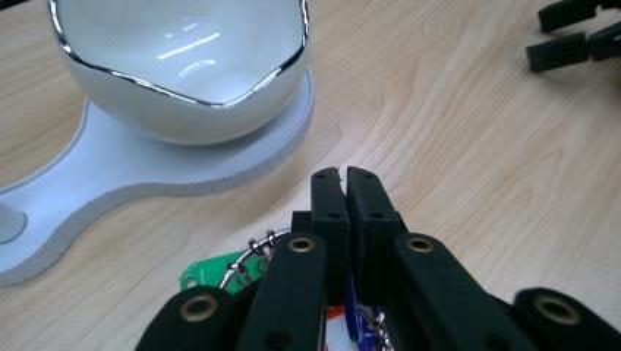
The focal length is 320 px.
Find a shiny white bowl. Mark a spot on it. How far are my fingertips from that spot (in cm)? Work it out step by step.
Where the fingertips would meet: at (337, 196), depth ~ 11.4 cm
Shiny white bowl: at (188, 66), depth ~ 23.3 cm
Ahead = object depth - fingertip depth = 23.3 - 11.4 = 11.9 cm
Right of the fingertips ~ -10.0 cm
Down from the fingertips ~ -8.8 cm
Total distance = sqrt(ahead**2 + right**2 + down**2) = sqrt(11.9**2 + (-10.0)**2 + (-8.8)**2) = 17.9 cm
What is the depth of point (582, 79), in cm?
27.8
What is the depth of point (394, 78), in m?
0.271
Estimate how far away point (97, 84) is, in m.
0.145
